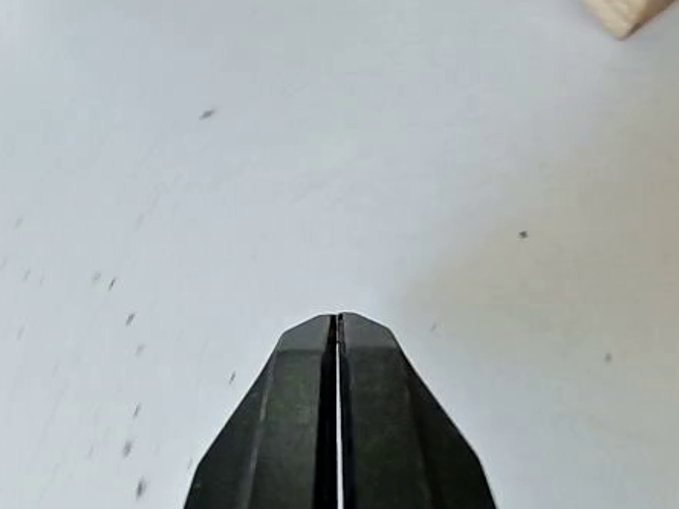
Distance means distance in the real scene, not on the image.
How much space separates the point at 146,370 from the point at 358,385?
0.231ft

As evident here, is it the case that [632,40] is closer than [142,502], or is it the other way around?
[142,502]

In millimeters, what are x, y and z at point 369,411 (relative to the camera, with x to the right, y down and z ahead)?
(4, 22, 64)

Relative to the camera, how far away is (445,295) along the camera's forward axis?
11.4 cm

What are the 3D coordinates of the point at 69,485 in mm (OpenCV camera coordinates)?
(-65, 55, 105)

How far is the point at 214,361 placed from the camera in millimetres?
114

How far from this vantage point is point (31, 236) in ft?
0.44

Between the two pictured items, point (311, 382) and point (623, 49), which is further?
point (623, 49)

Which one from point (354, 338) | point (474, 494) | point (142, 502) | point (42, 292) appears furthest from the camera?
point (42, 292)

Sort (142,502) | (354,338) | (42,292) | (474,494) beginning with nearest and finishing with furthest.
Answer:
(474,494)
(354,338)
(142,502)
(42,292)

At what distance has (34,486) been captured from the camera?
0.11 meters

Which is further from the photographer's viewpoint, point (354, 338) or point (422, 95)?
point (422, 95)

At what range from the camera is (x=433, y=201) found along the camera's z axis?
12.5 cm

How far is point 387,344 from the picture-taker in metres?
0.08

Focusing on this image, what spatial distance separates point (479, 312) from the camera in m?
0.11

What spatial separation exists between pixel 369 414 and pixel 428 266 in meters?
0.06

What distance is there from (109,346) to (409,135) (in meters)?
0.10

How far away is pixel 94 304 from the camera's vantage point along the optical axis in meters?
0.12

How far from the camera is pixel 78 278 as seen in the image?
0.419 feet

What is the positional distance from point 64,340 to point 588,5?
6.67 inches

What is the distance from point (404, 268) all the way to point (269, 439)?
6.7 cm

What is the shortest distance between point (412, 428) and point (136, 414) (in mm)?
79

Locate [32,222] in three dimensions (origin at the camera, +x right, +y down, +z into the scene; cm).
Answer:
(-9.1, -0.9, 13.7)
